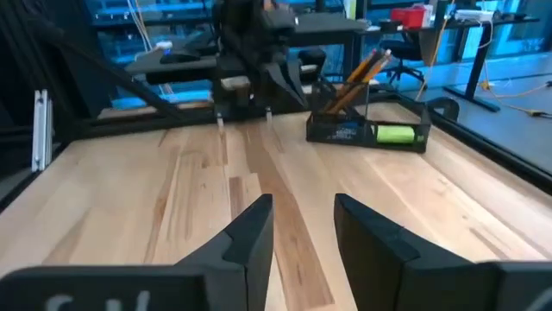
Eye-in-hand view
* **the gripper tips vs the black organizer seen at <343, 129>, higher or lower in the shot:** lower
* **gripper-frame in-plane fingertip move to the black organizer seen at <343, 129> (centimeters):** 9.7 right, 7.6 down
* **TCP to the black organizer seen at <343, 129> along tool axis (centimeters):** 38.9
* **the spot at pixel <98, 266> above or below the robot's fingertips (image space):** below
